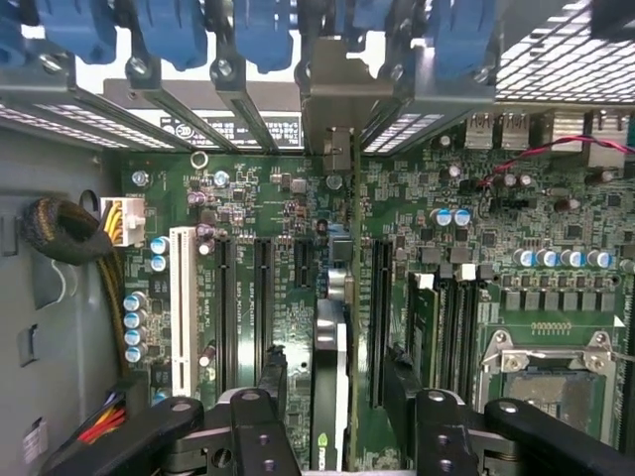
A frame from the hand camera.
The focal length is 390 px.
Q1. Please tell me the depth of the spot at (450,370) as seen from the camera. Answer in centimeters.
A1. Around 21.1 cm.

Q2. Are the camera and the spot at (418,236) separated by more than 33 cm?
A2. no

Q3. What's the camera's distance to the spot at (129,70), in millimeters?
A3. 91 mm from the camera.

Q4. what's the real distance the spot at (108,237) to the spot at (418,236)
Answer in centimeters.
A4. I get 14.8 cm.

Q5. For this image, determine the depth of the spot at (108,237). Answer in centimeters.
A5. 16.7 cm from the camera.

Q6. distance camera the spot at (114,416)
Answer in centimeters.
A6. Around 18.3 cm.

